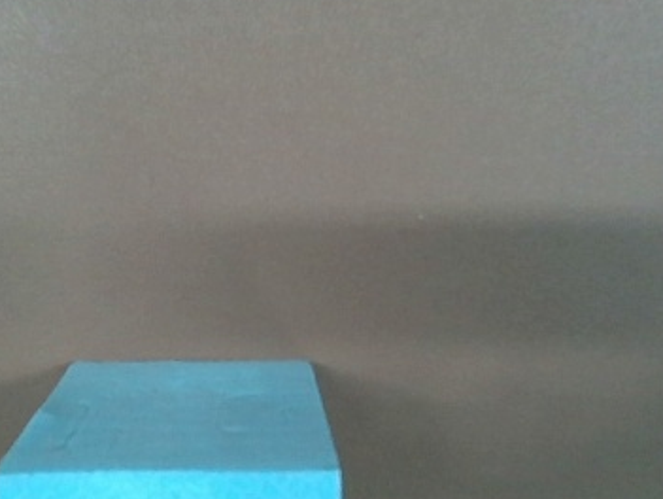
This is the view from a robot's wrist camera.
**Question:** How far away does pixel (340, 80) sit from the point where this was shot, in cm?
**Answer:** 17 centimetres

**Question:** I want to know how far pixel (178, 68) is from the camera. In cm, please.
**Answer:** 16 centimetres

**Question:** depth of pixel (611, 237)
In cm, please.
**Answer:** 18 centimetres

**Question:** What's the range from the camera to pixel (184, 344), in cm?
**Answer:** 18 centimetres

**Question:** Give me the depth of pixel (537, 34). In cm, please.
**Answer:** 17 centimetres

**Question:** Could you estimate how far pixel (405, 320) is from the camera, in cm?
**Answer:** 18 centimetres

